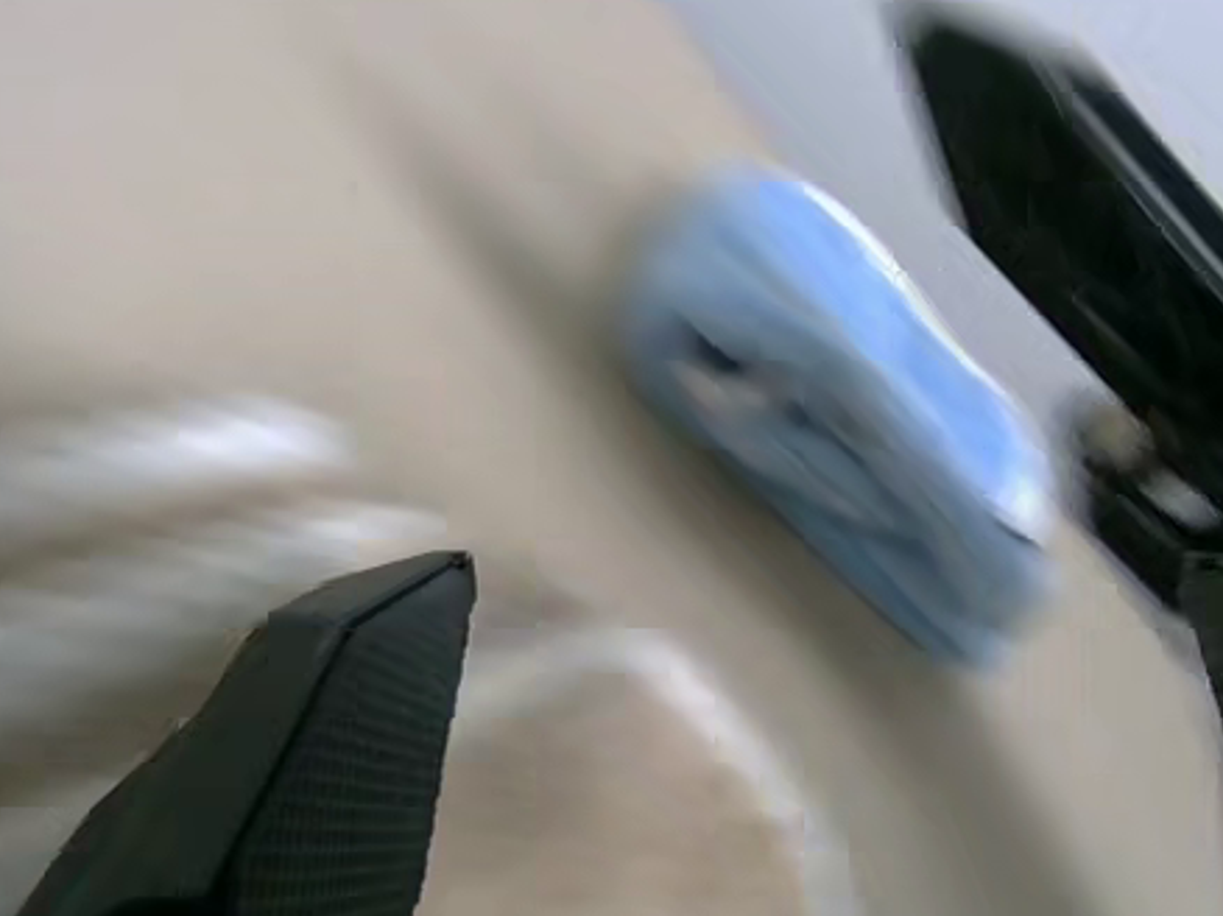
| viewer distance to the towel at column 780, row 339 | 0.287 m |
